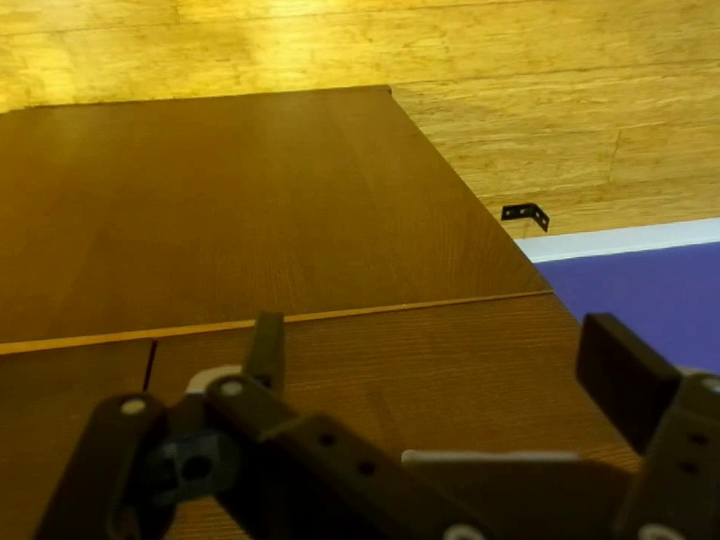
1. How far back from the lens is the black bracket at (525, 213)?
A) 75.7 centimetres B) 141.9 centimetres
B
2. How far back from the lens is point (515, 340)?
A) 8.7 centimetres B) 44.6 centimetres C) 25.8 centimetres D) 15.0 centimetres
B
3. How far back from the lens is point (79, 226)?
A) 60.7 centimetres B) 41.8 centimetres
A
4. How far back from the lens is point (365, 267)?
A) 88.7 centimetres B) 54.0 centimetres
B
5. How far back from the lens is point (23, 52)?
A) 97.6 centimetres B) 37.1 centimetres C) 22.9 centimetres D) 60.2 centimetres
A
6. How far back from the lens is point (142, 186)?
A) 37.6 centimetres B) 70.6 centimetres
B
